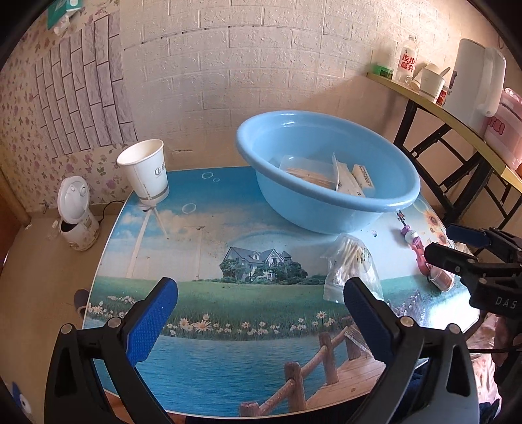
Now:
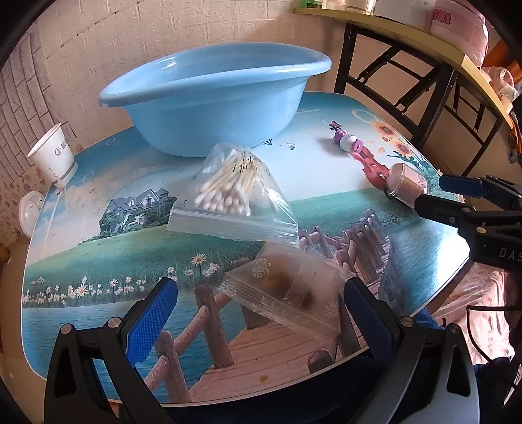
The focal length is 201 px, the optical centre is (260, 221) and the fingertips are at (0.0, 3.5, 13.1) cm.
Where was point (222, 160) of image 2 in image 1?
[348, 250]
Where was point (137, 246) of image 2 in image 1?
[269, 298]
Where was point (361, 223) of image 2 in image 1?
[411, 299]
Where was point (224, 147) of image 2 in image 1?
[346, 237]
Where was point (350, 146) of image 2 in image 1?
[412, 240]
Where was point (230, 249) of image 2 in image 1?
[342, 309]
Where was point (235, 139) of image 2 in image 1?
[349, 228]
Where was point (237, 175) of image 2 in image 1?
[359, 264]
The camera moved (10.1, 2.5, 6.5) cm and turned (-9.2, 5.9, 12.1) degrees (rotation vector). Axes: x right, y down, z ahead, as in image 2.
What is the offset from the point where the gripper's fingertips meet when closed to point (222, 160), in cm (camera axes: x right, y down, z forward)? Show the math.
Match in image 1: (348, 250)
Lens distortion: too large to triangulate
Depth ≈ 14.1 cm
Right of the camera ≈ -2.8 cm
Down from the camera ≈ -4.4 cm
From the fingertips = (right, down, depth) − fingertips = (-2.8, -4.4, 14.1) − (0.0, 3.5, 13.1) = (-2.8, -7.9, 1.0) cm
Between the fingers? no
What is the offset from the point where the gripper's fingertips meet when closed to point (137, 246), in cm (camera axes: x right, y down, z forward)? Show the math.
Match in image 1: (269, 298)
Lens distortion: too large to triangulate
Depth ≈ 13.9 cm
Right of the camera ≈ -9.9 cm
Down from the camera ≈ 2.0 cm
From the fingertips = (right, down, depth) − fingertips = (-9.9, 2.0, 13.9) − (0.0, 3.5, 13.1) = (-9.9, -1.5, 0.8) cm
Between the fingers? no
